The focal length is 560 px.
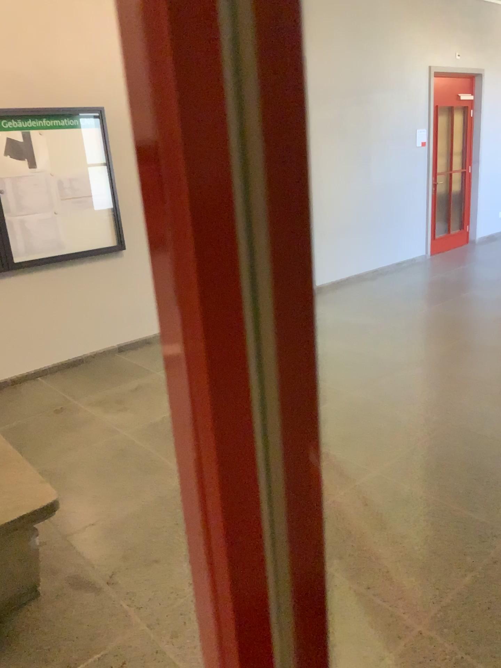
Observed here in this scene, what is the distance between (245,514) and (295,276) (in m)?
0.12

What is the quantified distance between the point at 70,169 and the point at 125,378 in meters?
1.69

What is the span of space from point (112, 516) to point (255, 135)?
2615 mm

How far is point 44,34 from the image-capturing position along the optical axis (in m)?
4.07

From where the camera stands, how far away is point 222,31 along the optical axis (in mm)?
218

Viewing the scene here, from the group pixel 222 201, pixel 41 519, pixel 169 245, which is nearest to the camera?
pixel 222 201

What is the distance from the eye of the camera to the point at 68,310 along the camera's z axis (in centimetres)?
452

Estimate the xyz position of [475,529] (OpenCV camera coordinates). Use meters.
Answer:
(0.91, 0.82, 2.23)

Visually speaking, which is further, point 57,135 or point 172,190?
point 57,135

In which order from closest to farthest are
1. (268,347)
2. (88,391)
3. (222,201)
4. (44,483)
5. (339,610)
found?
1. (222,201)
2. (268,347)
3. (339,610)
4. (44,483)
5. (88,391)

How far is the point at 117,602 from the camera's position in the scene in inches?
81.3

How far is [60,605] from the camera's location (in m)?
2.08

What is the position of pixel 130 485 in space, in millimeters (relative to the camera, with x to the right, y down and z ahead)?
(-607, 810, 2834)

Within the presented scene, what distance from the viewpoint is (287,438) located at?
0.27 meters

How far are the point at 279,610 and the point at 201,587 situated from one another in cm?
10

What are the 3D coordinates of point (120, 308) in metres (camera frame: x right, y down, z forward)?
(-1.12, -0.16, 4.82)

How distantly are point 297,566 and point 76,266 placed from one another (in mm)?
4462

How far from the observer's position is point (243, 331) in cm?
25

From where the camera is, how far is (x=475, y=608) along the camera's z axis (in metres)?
1.89

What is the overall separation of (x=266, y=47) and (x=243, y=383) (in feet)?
0.47

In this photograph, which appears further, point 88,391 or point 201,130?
point 88,391

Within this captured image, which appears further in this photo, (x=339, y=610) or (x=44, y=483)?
(x=44, y=483)

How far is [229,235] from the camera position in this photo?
0.73 ft
